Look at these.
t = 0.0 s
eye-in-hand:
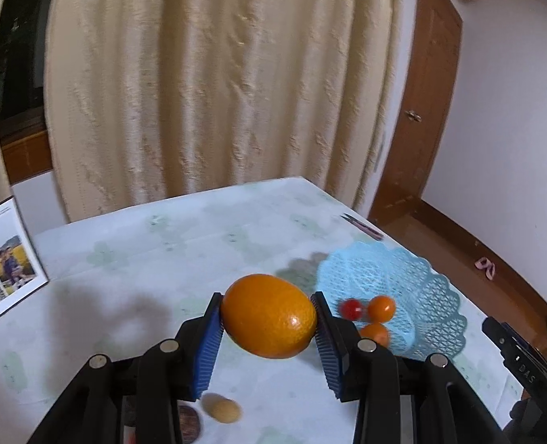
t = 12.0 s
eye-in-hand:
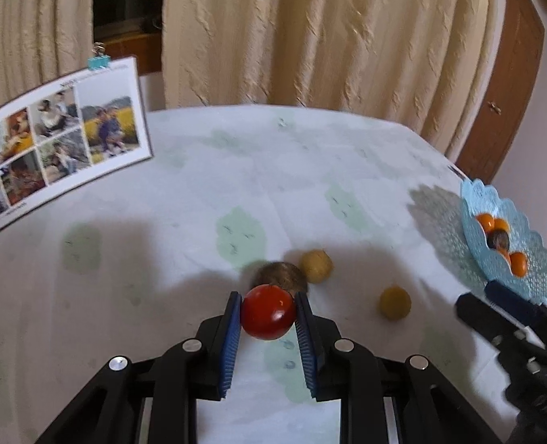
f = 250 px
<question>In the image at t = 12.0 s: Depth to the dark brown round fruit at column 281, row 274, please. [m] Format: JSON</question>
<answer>{"value_m": 0.164}</answer>
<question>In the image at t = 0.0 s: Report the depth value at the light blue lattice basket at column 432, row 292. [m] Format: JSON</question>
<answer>{"value_m": 0.299}</answer>
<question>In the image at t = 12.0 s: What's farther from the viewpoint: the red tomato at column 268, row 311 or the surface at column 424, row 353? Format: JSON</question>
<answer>{"value": "surface at column 424, row 353"}</answer>
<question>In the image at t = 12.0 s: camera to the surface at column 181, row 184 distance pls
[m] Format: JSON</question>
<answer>{"value_m": 0.257}</answer>
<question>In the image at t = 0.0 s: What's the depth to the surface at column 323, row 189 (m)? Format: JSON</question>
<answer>{"value_m": 1.064}</answer>
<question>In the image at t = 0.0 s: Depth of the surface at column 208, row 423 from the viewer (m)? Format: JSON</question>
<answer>{"value_m": 0.167}</answer>
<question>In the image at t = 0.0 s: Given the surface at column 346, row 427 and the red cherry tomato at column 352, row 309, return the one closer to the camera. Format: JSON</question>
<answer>{"value": "surface at column 346, row 427"}</answer>
